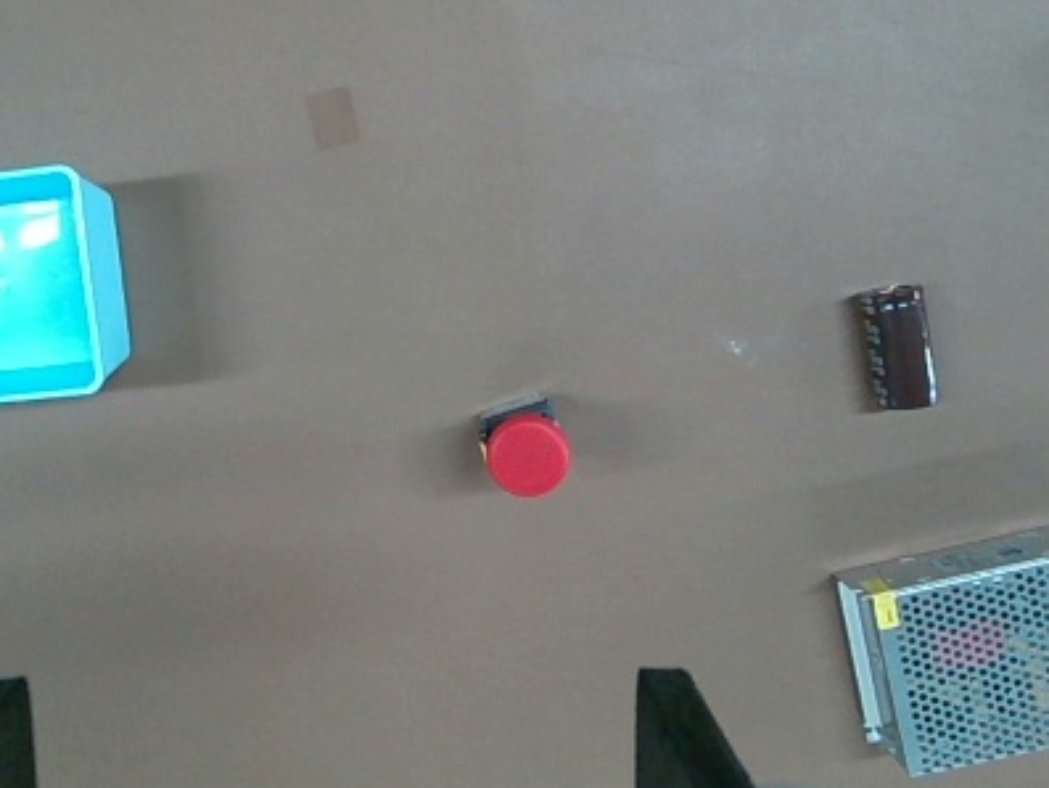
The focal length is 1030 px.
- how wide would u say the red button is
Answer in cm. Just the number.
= 3.8
